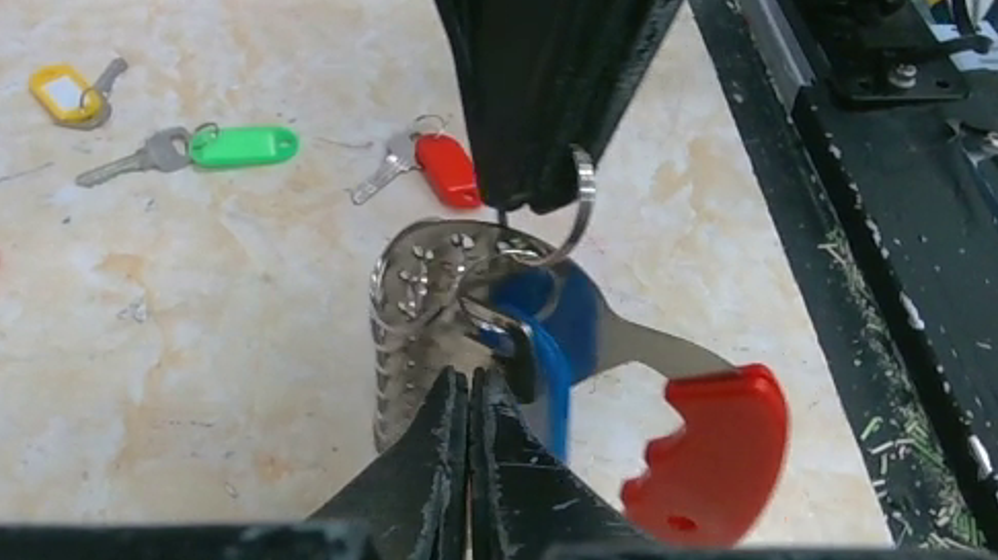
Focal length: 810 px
(1) Placing a thin print of this photo face down on a lightbox and looking down through the paper, which side would the yellow key at [79, 103] appear on: left or right?
Solution: right
(2) If I tell you to grab whichever is farther left in the image, which do you take, the bare silver key at [165, 154] or the red key at [448, 169]?
Solution: the bare silver key
(3) Would shoving the green key at [220, 148] rightward bring it closer to the middle of the picture?
Solution: yes
(4) If I exchange the positions of the red key at [448, 169] and the bare silver key at [165, 154], which way does the bare silver key at [165, 154] travel in this photo, right or left?
Solution: right
(5) If I add a logo on one half, which half keeps it off the yellow key at [79, 103], right or left?
Solution: right
